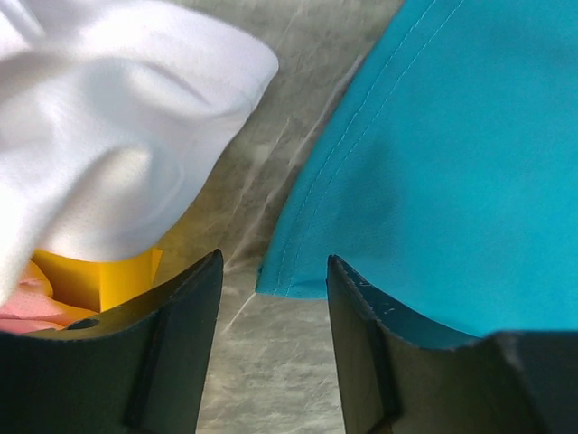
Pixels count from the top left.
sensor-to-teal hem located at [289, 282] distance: 0.181 meters
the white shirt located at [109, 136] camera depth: 0.078 meters
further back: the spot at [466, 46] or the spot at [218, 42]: The spot at [466, 46]
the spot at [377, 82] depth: 0.138 meters
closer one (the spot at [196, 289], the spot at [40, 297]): The spot at [196, 289]
